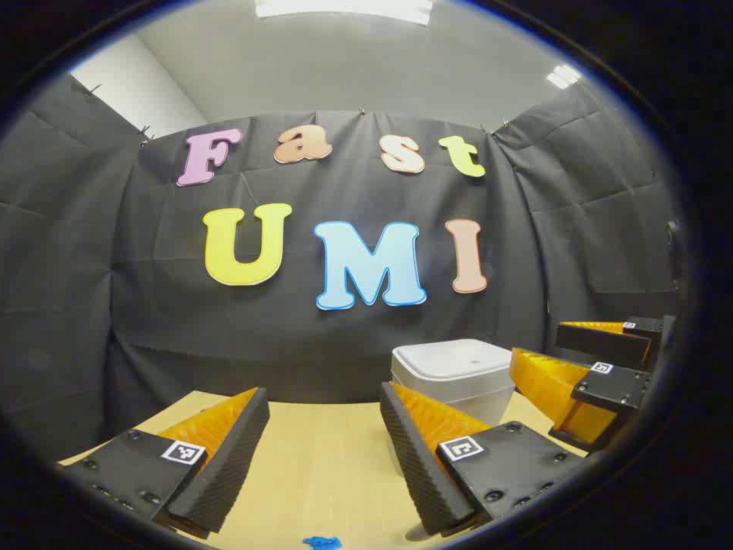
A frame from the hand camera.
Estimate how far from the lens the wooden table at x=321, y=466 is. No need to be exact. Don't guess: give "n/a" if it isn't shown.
41 cm

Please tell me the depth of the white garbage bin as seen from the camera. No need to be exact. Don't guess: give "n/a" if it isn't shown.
36 cm

